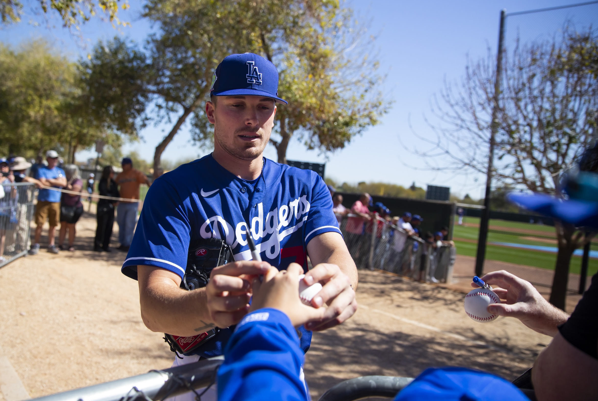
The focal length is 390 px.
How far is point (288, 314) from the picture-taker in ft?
2.79

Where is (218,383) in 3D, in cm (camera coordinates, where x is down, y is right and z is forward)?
(36, -16, 77)

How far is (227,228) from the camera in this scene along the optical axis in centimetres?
155

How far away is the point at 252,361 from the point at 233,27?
10.3 m

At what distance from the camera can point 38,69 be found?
2764 cm

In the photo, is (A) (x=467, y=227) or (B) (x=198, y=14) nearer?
(B) (x=198, y=14)

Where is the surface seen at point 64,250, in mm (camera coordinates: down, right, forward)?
(1130, -5343, 8904)

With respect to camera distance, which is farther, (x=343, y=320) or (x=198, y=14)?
(x=198, y=14)

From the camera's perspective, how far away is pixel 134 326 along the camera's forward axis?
5.13 metres

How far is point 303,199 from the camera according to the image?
1764mm

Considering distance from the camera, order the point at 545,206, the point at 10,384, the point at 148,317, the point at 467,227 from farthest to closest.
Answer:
the point at 467,227 > the point at 10,384 > the point at 148,317 > the point at 545,206

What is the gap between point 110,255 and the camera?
907 centimetres

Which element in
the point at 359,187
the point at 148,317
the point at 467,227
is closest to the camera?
the point at 148,317

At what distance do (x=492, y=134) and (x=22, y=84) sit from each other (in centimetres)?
3185

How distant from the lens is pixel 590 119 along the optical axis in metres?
6.52

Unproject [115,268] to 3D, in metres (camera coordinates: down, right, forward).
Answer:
(1.38, -3.72, 7.90)

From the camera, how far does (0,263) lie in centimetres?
683

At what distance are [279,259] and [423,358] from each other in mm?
4172

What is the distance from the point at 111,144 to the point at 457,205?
29705mm

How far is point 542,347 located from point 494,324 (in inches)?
32.6

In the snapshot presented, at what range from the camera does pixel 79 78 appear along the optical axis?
45.2 feet

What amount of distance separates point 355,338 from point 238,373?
5219mm

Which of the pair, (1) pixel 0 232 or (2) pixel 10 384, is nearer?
(2) pixel 10 384
